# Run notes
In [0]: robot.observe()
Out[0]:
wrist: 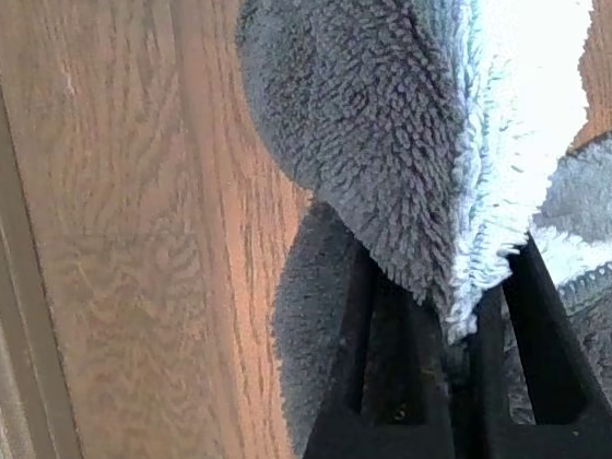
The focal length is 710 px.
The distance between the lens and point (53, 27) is 461 mm.
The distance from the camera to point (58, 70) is 472 mm.
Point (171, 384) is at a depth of 563 mm.
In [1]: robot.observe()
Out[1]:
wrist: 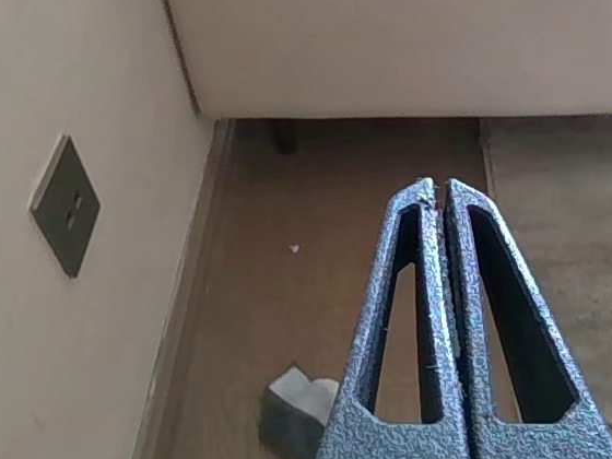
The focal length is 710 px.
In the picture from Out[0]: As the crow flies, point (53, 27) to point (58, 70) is 26 mm.
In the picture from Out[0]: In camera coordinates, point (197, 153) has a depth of 486 mm.
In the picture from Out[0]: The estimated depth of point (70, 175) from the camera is 500 mm.
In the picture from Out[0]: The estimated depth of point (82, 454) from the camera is 598 mm.
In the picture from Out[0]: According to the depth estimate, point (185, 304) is 534 mm from the camera.
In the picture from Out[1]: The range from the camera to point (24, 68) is 537 mm.
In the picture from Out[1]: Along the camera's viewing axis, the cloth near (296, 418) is 819 mm out.
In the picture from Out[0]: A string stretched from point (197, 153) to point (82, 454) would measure 281 mm.
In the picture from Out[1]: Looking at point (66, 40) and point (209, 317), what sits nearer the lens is point (66, 40).
